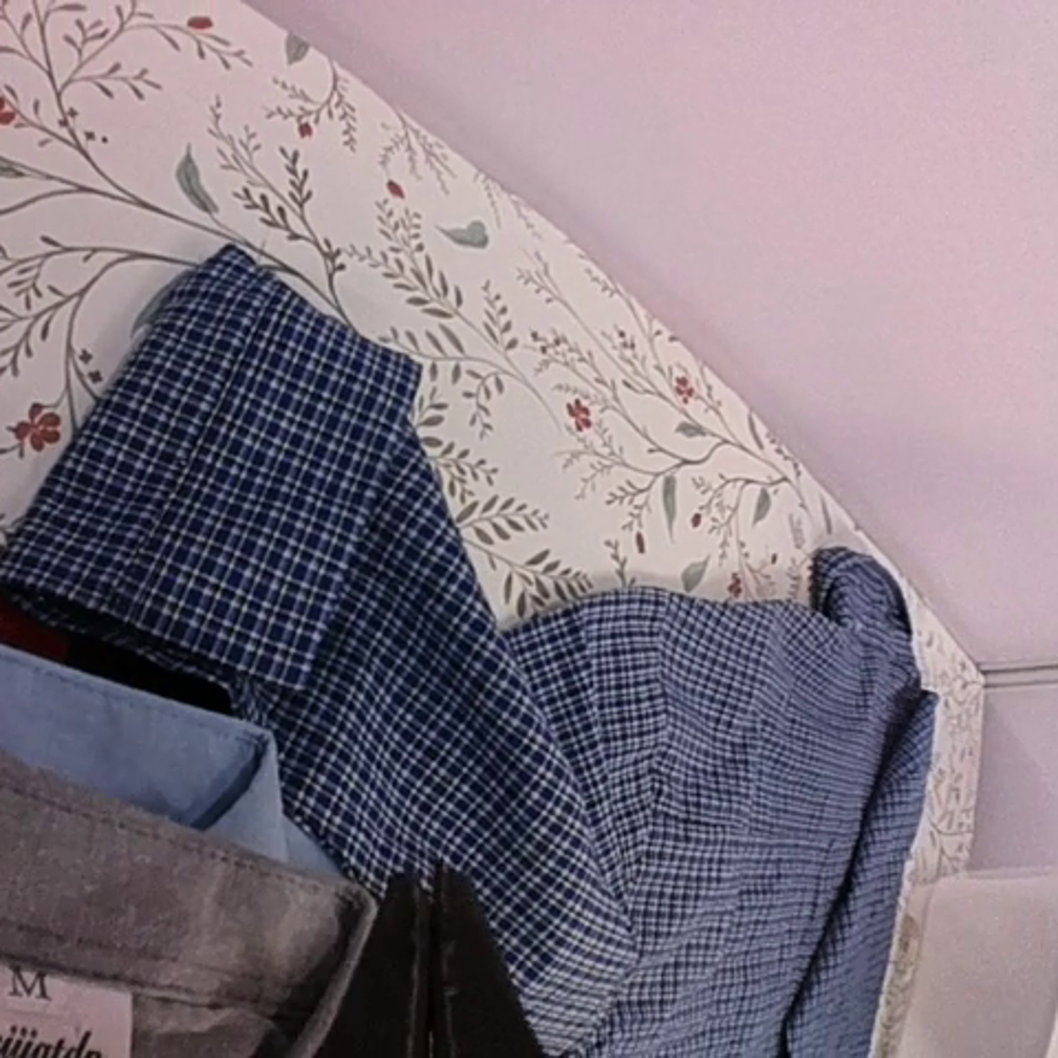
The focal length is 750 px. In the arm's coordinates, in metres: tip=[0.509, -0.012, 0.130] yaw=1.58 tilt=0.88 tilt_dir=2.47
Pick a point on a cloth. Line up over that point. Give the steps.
Cloth: at (646, 765)
Going straight down, the gripper lands at: (235, 815)
Error right in the image ≈ 0.213 m
Error up in the image ≈ -0.013 m (as if seen from straight overhead; perspective puts the point's pixel above the landing spot)
Image right, in the arm's axes = (cos(yaw), sin(yaw)) = (cos(1.58), sin(1.58)) = (-0.009, 1.000)
Image up, in the arm's axes = (-sin(yaw), cos(yaw)) = (-1.000, -0.009)
Move = error right × image right + error up × image up = 0.213 × (-0.009, 1.000) + (-0.013) × (-1.000, -0.009) = (0.011, 0.213) m
Target = tip + move = (0.509, -0.012) + (0.011, 0.213) = (0.520, 0.201) m
Length of the move = √(0.011² + 0.213²) = 0.213 m
Lined up before moving (within 0.02 m)? 0.213 ≥ 0.02, so no
